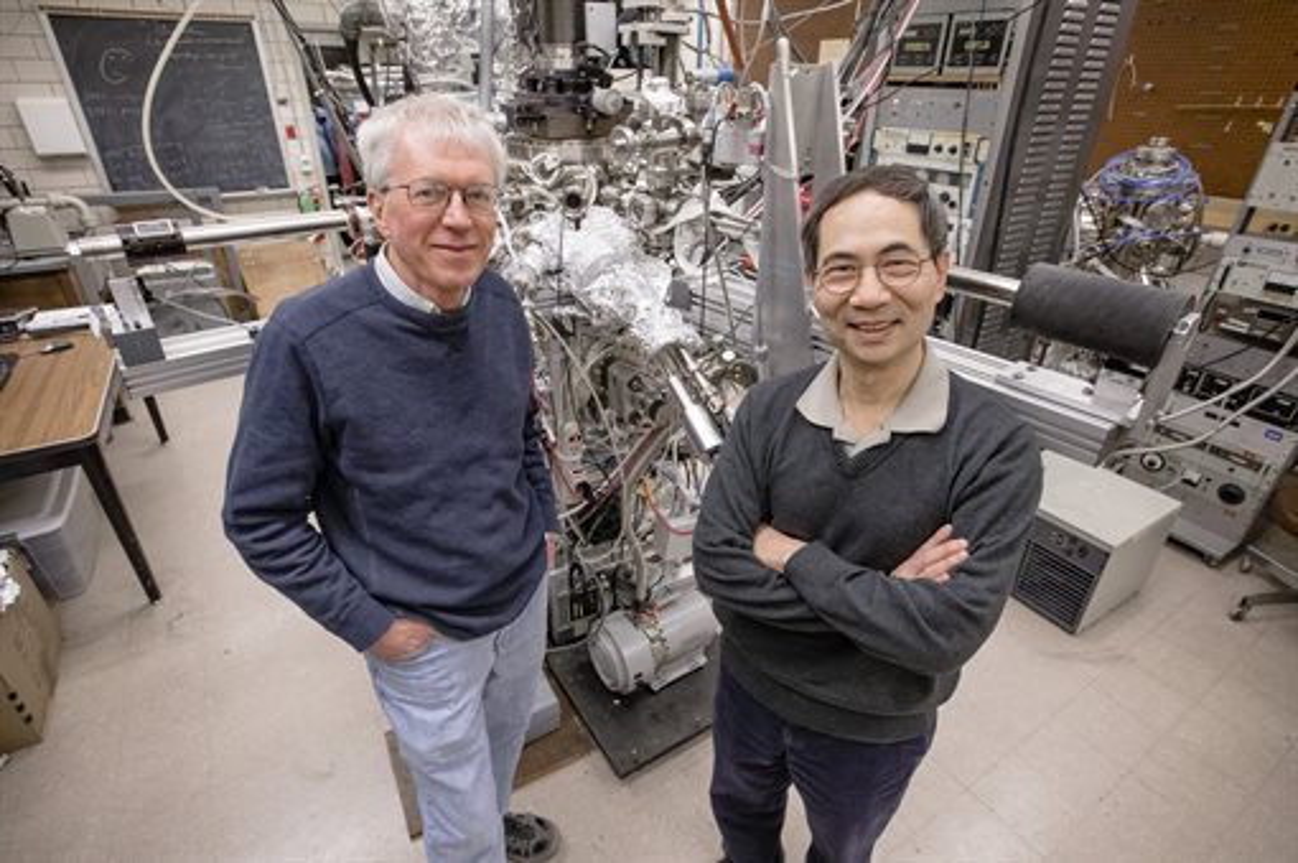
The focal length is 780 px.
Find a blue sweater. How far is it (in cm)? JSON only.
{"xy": [393, 462], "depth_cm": 114.5}
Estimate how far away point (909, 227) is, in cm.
99.5
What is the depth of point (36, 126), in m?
4.416
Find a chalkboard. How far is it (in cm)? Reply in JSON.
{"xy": [181, 100], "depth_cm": 478.7}
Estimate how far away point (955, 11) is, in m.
2.076
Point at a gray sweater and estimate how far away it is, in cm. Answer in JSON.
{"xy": [851, 556], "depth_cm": 108.9}
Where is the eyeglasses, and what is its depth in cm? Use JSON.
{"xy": [884, 273], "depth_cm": 99.8}
